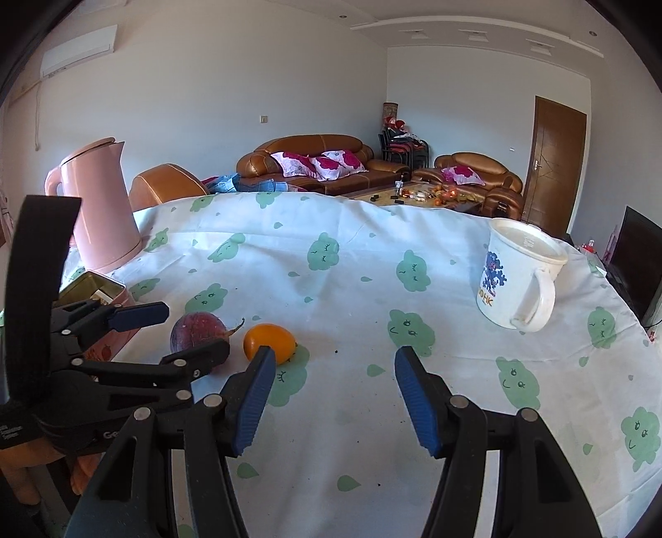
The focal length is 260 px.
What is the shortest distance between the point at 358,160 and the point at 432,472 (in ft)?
10.723

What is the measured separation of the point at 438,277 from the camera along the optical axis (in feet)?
1.001

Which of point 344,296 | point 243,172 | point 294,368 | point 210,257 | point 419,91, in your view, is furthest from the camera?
point 419,91

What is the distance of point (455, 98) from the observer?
285.5 centimetres

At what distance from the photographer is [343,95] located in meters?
2.971

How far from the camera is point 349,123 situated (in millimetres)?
3275

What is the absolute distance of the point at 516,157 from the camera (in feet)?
8.873

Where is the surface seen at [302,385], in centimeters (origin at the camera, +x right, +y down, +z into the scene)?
(-2.4, 7.5, 18.1)

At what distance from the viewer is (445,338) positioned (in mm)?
219

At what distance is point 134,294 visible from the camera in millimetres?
261

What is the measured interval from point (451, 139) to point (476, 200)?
6.960 feet

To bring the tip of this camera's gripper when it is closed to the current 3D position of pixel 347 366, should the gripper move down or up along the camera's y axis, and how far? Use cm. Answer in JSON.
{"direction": "down", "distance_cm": 2.8}

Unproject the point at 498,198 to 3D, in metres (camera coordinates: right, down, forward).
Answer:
(1.969, -1.042, 2.447)

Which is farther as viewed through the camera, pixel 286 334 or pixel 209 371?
pixel 286 334

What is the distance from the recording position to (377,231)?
1.110 feet

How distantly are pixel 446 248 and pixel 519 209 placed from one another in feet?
9.997

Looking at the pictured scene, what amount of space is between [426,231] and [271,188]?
1.396 m

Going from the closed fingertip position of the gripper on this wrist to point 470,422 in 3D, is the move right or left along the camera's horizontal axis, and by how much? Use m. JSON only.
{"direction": "right", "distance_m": 0.040}

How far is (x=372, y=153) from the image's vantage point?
3.478m

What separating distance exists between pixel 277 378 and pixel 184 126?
2.673 metres

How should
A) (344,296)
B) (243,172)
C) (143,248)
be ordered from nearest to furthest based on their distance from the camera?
(344,296), (143,248), (243,172)

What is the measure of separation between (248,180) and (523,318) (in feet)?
8.061

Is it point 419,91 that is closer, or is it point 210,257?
point 210,257

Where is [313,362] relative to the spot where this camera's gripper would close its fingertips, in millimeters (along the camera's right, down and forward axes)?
(-17, 26, 70)

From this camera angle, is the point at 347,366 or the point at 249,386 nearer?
the point at 249,386

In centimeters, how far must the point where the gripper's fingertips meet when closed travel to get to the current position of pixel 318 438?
6.7

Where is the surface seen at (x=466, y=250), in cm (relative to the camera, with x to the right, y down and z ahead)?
(17.9, -4.6, 30.8)
